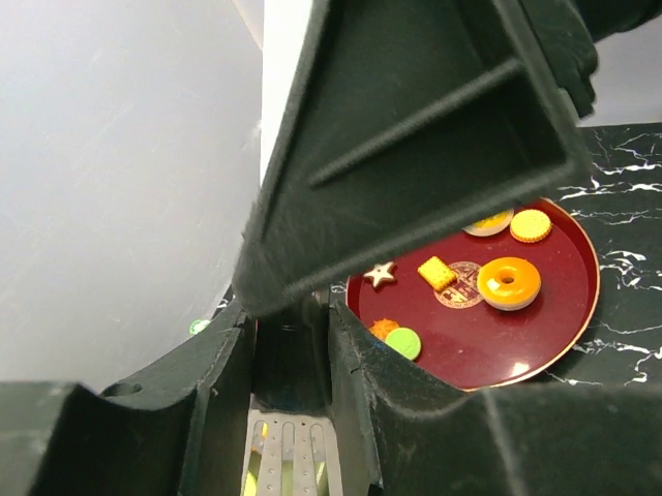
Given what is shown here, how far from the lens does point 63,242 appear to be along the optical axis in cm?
57.5

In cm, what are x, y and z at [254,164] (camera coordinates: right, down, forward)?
(-14.3, -15.6, 83.1)

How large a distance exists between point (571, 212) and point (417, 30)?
1.910ft

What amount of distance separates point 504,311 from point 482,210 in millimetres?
497

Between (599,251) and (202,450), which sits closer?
(202,450)

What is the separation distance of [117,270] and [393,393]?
2.128 ft

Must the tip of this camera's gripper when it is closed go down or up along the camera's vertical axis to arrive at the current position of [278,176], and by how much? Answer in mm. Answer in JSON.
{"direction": "up", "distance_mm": 35}

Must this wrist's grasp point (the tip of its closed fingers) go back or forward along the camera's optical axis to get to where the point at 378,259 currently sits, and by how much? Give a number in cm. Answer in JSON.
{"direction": "back", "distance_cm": 4.9}

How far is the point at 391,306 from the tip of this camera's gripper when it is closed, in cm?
47.9

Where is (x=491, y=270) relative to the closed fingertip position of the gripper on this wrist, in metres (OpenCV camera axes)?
(0.205, 0.008, 0.401)

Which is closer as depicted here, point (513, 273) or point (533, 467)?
point (533, 467)

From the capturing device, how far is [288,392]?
0.129 metres

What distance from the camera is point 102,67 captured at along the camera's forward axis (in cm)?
60.0

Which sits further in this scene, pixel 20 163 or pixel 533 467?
pixel 20 163

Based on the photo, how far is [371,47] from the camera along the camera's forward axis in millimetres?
94

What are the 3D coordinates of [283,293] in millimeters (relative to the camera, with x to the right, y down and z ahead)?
(-11, 11, 104)

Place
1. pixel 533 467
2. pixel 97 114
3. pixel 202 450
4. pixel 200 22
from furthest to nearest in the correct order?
pixel 200 22 > pixel 97 114 > pixel 202 450 > pixel 533 467

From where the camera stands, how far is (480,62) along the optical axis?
9.3 cm

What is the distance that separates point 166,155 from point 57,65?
0.188 meters

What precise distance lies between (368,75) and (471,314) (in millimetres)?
509

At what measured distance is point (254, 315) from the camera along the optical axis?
106 millimetres

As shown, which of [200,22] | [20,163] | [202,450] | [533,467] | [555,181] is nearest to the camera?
[533,467]

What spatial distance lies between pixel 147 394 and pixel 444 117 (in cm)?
7.7

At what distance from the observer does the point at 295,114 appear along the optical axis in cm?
9.5

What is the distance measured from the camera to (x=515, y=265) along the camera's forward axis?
544 millimetres

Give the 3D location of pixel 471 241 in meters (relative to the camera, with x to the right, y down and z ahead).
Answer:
(0.190, -0.009, 0.625)

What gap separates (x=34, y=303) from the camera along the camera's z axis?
55.0 cm
